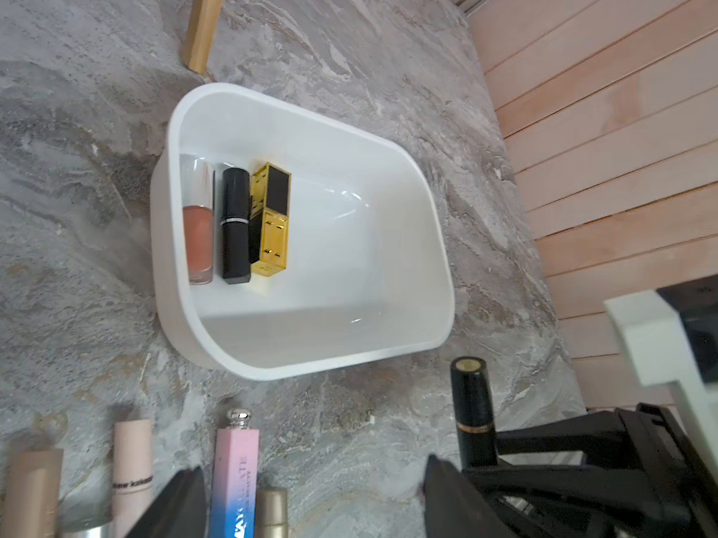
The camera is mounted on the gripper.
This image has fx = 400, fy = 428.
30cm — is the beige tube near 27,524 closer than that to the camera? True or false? True
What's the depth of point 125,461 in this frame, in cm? 19.3cm, roughly.
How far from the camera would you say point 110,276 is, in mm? Somewhere near 213mm.
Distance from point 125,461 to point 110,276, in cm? roughly 9.2cm
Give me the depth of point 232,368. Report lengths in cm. It's about 18.6cm away.
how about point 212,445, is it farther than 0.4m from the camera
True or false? False
